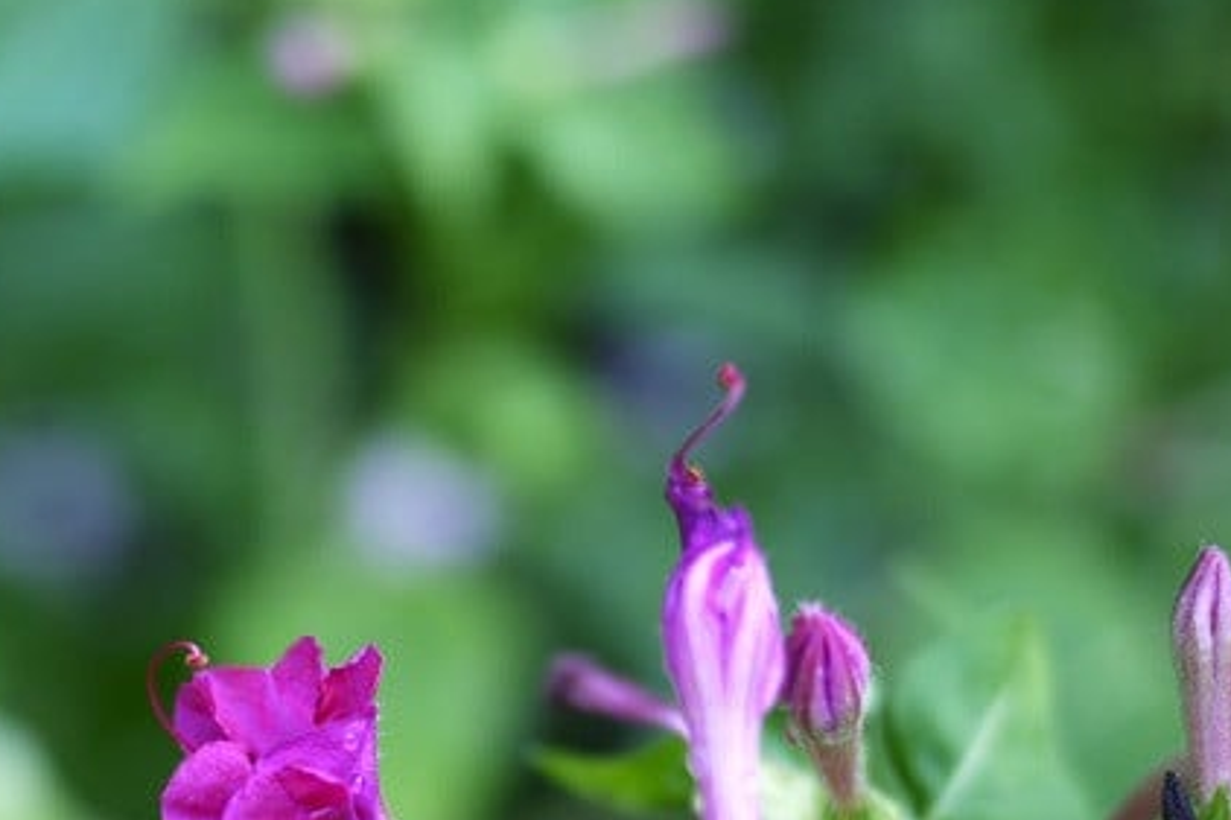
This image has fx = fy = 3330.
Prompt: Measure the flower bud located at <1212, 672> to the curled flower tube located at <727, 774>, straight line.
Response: approx 28 millimeters

